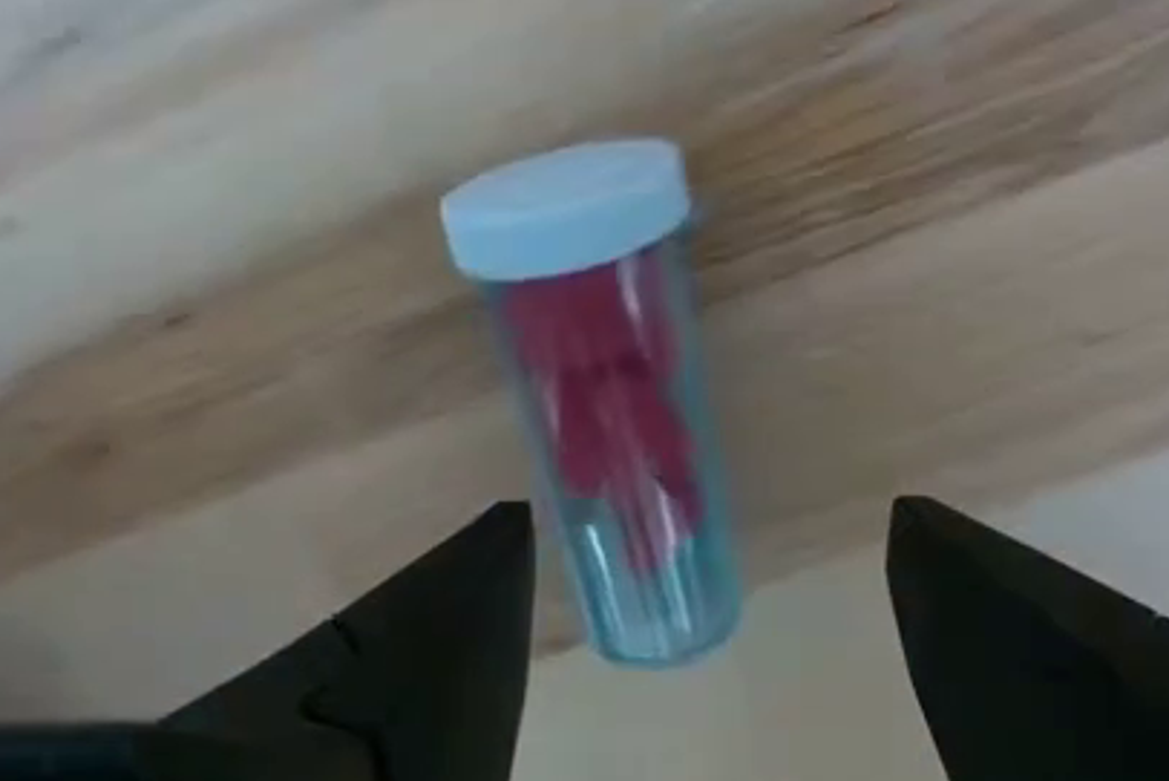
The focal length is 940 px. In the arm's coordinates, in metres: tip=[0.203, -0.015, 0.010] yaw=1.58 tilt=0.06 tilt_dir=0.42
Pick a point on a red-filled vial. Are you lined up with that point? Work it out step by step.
Red-filled vial: at (611, 402)
Spot straight below the gripper: (704, 502)
Offset right in the image ~ -0.011 m
Offset up in the image ~ 0.015 m
Image right, in the arm's axes = (cos(yaw), sin(yaw)) = (cos(1.58), sin(1.58)) = (-0.009, 1.000)
Image up, in the arm's axes = (-sin(yaw), cos(yaw)) = (-1.000, -0.009)
Move = offset right * image right + offset up * image up = -0.011 * (-0.009, 1.000) + 0.015 * (-1.000, -0.009) = (-0.015, -0.011) m
Target = tip + move = (0.203, -0.015) + (-0.015, -0.011) = (0.188, -0.026) m
Length of the move = sqrt((-0.015)**2 + (-0.011)**2) = 0.019 m
Lined up (within 0.02 m)? 0.019 < 0.02, so yes
